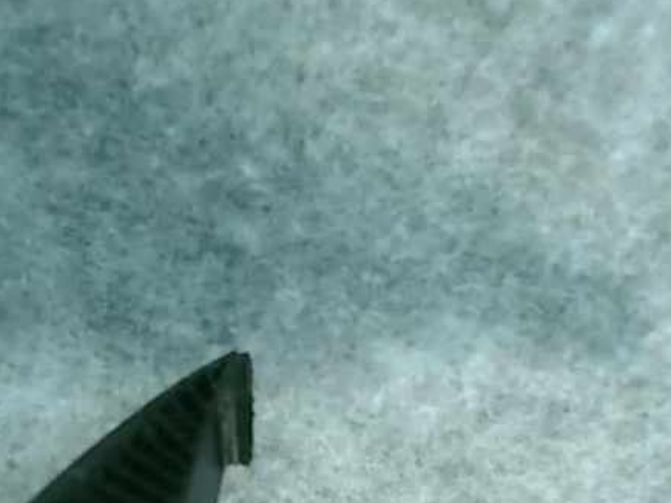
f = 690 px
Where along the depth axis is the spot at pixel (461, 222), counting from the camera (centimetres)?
11.9
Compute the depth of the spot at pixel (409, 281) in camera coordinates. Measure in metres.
0.121
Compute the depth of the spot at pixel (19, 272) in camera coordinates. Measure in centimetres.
11.7
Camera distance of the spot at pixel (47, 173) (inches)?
4.4
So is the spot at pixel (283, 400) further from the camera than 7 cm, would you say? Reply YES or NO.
YES.
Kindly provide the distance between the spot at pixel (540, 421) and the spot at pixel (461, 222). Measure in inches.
1.6
